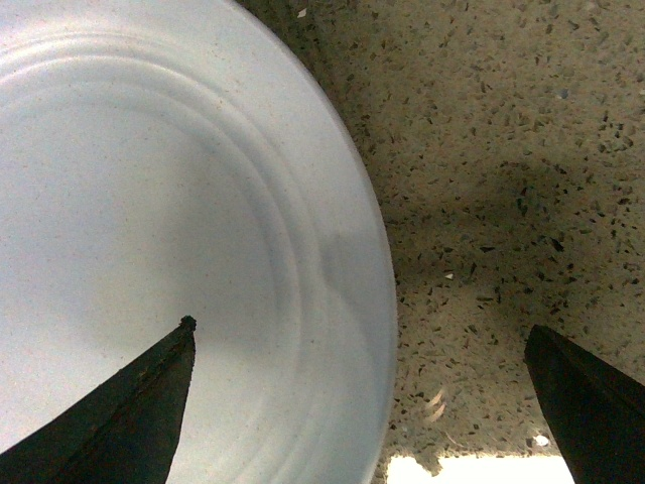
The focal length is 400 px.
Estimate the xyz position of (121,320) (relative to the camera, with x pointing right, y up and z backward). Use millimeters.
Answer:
(-67, -24, -133)

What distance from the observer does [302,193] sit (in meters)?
0.116

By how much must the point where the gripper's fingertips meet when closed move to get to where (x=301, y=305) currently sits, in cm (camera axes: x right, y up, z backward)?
(-1.4, 0.5, -1.9)

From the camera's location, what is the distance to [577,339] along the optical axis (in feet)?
0.389

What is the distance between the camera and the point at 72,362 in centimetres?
13.6

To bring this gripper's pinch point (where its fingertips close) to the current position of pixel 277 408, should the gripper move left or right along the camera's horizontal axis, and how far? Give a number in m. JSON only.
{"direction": "left", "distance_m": 0.022}

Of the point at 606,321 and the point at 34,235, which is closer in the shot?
the point at 606,321

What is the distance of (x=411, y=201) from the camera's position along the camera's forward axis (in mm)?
127

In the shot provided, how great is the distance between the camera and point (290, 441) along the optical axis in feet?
0.398

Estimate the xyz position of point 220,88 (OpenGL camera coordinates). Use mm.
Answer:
(-31, 48, -121)

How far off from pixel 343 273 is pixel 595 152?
0.276ft

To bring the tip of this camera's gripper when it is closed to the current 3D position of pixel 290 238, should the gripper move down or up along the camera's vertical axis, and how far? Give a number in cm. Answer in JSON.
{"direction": "up", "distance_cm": 2.5}

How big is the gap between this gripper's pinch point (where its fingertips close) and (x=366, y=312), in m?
0.009

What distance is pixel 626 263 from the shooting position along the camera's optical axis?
0.384ft

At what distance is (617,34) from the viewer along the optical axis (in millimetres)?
119

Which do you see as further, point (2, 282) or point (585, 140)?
point (2, 282)

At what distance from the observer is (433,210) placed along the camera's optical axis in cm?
12.6

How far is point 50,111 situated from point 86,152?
0.065 feet

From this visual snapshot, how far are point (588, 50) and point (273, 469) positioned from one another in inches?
6.29

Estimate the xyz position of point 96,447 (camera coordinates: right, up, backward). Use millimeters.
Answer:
(-36, -32, -63)

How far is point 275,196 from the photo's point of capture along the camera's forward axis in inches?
4.75

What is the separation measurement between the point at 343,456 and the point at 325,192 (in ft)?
0.238

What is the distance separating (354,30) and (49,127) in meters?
0.109

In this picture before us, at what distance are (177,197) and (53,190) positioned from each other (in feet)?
0.153
